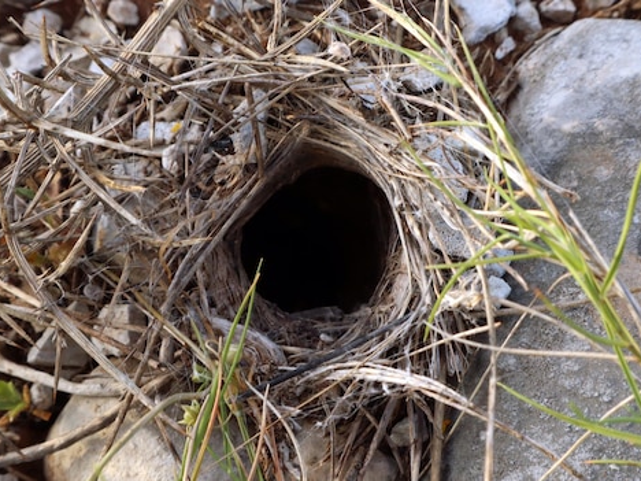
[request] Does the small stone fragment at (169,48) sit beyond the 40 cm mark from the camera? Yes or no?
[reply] no
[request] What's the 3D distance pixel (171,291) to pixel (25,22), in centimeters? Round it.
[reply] 6
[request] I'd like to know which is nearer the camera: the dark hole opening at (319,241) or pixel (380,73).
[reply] pixel (380,73)
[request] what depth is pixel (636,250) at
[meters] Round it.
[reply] 0.16
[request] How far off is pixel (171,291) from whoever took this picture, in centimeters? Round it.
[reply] 16
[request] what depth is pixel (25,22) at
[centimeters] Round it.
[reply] 19
